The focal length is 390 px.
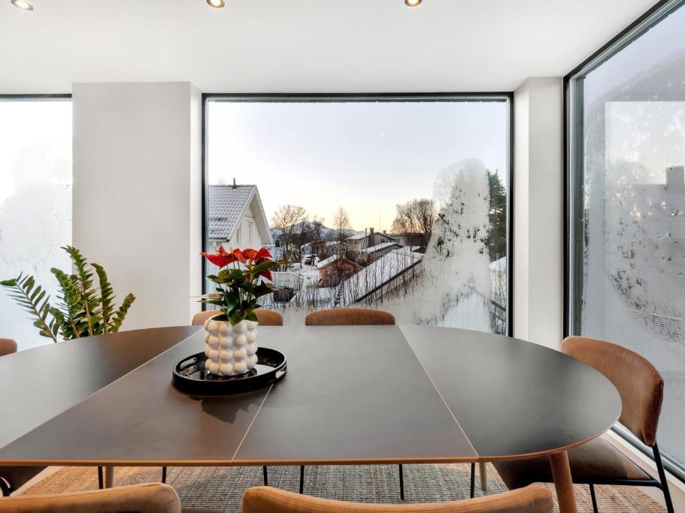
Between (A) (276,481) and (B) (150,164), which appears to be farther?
(B) (150,164)

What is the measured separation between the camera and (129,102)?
3.24m

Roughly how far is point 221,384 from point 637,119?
2.69 meters

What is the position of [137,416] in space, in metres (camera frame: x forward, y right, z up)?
(0.97, -0.51, -0.40)

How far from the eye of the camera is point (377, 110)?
3541 mm

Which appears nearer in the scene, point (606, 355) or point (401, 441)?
point (401, 441)

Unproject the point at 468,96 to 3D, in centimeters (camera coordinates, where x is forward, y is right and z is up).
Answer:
(345, 114, 144)

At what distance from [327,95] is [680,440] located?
11.2ft

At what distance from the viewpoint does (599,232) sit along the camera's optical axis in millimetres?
2657

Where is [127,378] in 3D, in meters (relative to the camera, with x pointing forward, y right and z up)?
(1.25, -0.69, -0.39)

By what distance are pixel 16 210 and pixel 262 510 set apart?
4.27 m

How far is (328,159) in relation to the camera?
11.7ft

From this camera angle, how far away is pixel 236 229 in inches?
139

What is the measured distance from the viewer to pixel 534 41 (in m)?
2.55

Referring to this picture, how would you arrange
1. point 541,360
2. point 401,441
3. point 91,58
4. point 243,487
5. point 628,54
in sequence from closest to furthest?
point 401,441, point 541,360, point 243,487, point 628,54, point 91,58

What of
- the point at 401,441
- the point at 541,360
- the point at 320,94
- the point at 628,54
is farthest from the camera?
the point at 320,94

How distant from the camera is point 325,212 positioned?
3578mm

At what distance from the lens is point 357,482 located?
6.54 ft

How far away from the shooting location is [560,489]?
1.04 meters

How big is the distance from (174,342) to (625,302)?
2581 mm

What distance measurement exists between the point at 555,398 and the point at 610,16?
2.40 metres

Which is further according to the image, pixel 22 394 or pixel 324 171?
pixel 324 171

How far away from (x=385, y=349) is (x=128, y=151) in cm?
285
